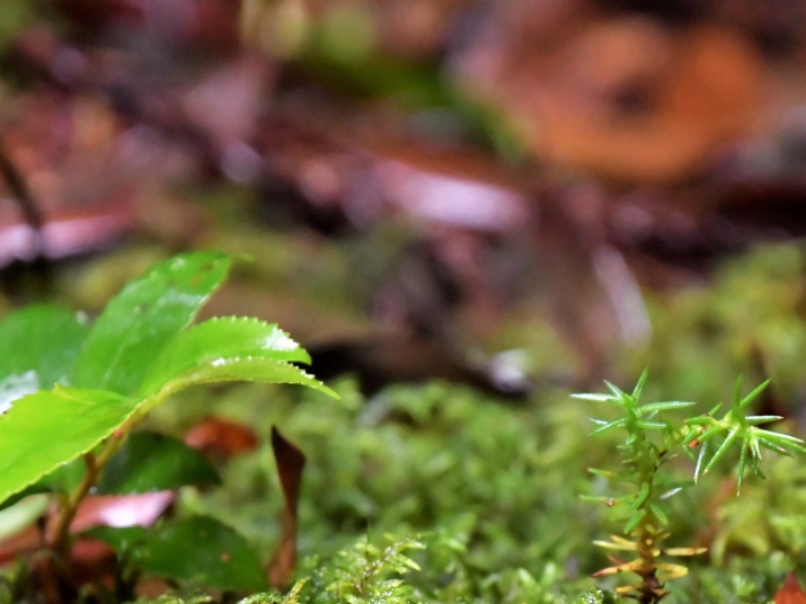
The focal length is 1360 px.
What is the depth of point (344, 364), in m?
0.25
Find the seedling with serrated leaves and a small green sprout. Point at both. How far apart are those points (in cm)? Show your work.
Seedling with serrated leaves: at (85, 425), depth ≈ 15.8 cm
Small green sprout: at (658, 487), depth ≈ 16.7 cm
Offset across the image ≈ 6.8 cm
Depth offset = 16.7 − 15.8 = 0.9 cm
Total distance = √(offset across the image² + depth offset²) = √(6.8² + 0.9²) = 6.9 cm
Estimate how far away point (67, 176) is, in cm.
32.5
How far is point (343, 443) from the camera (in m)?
0.23
